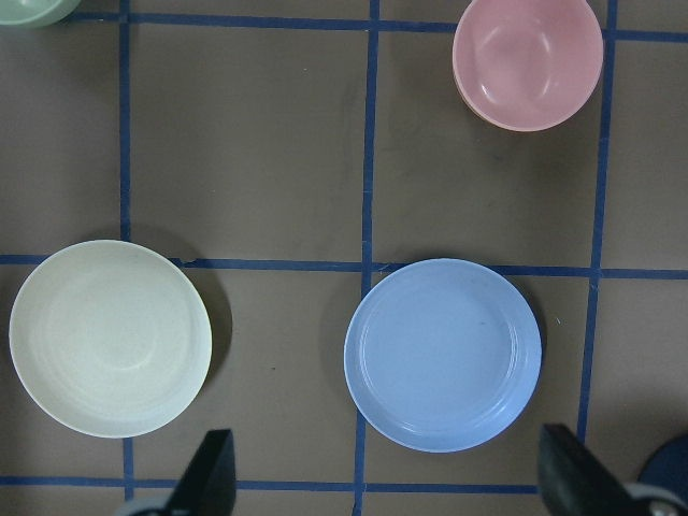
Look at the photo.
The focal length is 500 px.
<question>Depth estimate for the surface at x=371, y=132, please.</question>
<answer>Estimated at 20.0 in.</answer>
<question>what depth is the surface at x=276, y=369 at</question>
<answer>Somewhere near 20.9 in.</answer>
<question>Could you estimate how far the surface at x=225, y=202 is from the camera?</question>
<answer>I'd say 20.2 in.</answer>
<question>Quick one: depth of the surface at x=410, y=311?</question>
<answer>I'd say 20.5 in.</answer>
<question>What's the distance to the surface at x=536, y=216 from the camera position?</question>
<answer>20.4 in.</answer>
